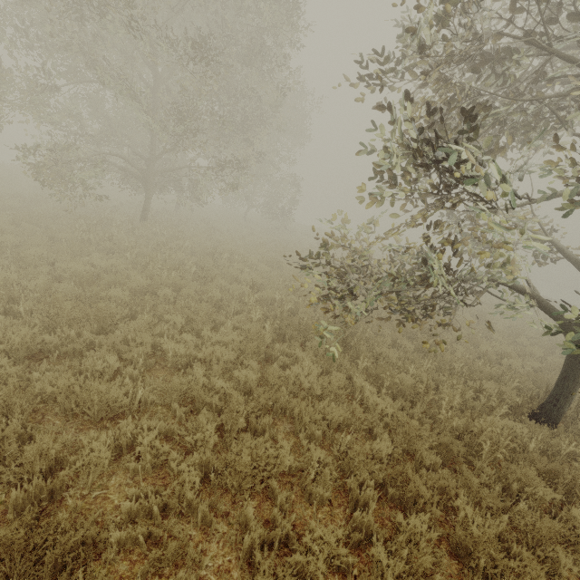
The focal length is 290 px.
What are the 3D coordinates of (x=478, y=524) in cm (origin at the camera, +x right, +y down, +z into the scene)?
(241, 299, 370)

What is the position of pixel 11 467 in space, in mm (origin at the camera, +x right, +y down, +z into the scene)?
(-2896, 1841, 3014)

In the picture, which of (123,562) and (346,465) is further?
(346,465)

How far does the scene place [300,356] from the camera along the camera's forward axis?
6879 mm

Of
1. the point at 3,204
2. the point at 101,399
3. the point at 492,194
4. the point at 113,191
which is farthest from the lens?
the point at 113,191

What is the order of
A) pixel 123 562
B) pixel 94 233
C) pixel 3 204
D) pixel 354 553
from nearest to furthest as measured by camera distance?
pixel 123 562
pixel 354 553
pixel 94 233
pixel 3 204

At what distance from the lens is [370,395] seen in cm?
567

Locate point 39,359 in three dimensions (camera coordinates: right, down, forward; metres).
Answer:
(-4.42, 1.22, 5.12)

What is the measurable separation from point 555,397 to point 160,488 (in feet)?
27.7

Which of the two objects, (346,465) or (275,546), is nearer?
(275,546)

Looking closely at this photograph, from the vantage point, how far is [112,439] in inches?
147

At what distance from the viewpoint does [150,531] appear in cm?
308

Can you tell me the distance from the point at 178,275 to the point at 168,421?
541 centimetres

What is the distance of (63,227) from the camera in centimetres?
1155

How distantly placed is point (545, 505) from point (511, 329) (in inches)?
480

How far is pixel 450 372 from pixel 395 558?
6.04 m

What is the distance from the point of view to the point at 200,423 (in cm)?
423

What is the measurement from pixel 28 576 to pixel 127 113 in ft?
61.9

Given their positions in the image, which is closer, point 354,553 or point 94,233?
point 354,553

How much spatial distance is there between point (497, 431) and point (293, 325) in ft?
15.9

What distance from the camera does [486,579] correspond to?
352cm

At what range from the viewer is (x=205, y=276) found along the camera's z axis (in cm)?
998

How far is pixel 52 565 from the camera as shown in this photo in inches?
103
